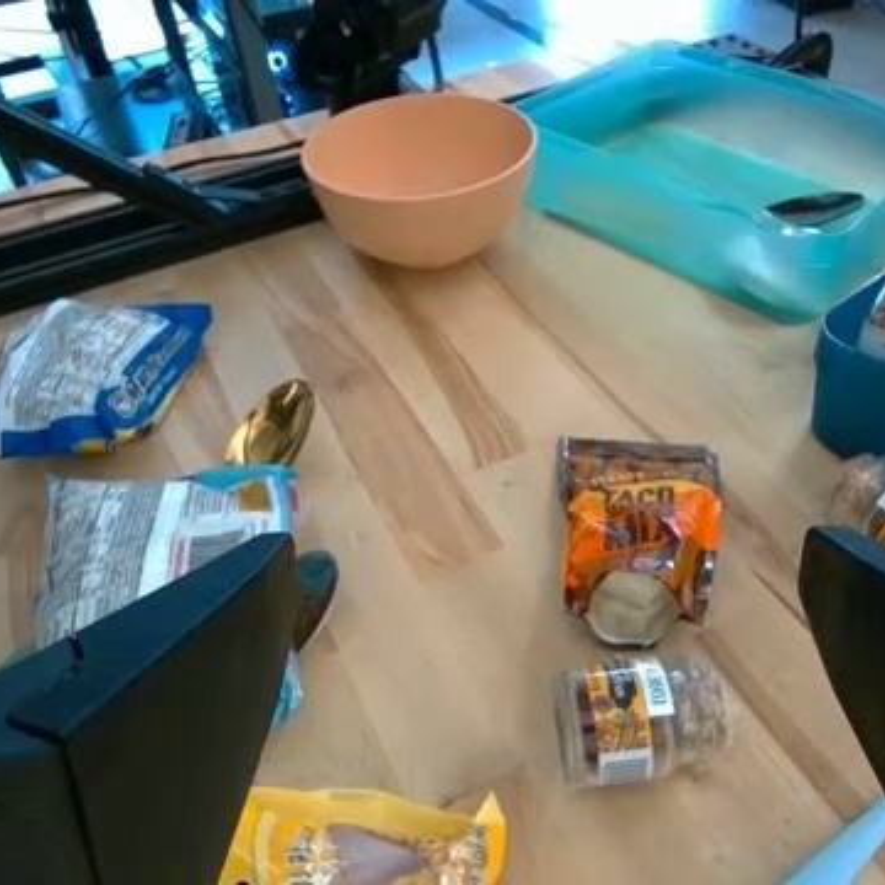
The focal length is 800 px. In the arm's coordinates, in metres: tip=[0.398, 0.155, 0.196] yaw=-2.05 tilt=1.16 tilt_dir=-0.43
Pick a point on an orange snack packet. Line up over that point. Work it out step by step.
Orange snack packet: at (640, 487)
Spot straight below the gripper: below the image
Gap right in the image ≈ 0.035 m
Gap up in the image ≈ 0.187 m
Image right, in the arm's axes = (cos(yaw), sin(yaw)) = (cos(-2.05), sin(-2.05)) = (-0.461, -0.887)
Image up, in the arm's axes = (-sin(yaw), cos(yaw)) = (0.887, -0.461)
Move = gap right * image right + gap up * image up = 0.035 * (-0.461, -0.887) + 0.187 * (0.887, -0.461) = (0.150, -0.117) m
Goal = tip + move = (0.398, 0.155) + (0.150, -0.117) = (0.548, 0.038) m
Distance to move = sqrt(0.150^2 + (-0.117)^2) = 0.190 m
Lined up before the move (within 0.02 m)? 0.190 >= 0.02, so no
